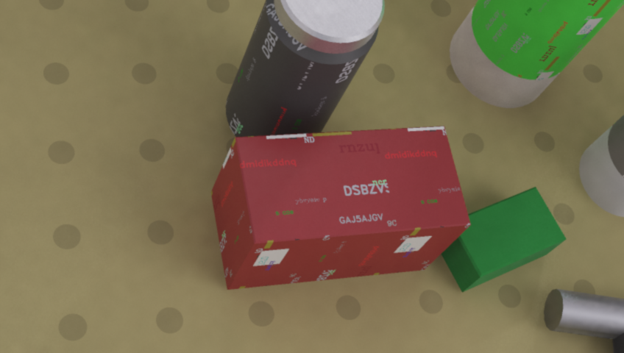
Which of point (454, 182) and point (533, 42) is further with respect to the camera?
point (533, 42)

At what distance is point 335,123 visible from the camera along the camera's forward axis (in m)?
0.704

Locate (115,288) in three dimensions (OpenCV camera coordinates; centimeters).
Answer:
(-11.5, 6.6, 61.6)

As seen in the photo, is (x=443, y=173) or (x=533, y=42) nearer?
(x=443, y=173)

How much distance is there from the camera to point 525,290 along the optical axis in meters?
0.688

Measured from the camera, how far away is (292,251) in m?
0.590

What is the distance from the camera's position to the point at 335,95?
2.013 feet

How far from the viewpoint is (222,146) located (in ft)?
2.212

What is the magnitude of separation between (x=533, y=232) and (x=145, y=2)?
0.975 feet

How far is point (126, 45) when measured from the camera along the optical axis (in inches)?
27.05

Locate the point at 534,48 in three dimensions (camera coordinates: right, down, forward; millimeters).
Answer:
(144, -83, 680)

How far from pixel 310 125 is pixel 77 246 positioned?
6.15 inches

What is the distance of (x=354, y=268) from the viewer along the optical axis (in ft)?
2.104

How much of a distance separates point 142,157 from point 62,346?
0.129 metres

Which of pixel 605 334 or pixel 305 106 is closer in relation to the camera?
pixel 305 106

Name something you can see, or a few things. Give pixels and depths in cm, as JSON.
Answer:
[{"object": "block", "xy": [502, 239], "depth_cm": 66.3}]

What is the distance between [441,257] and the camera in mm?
682

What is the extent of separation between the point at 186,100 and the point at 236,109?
44 millimetres
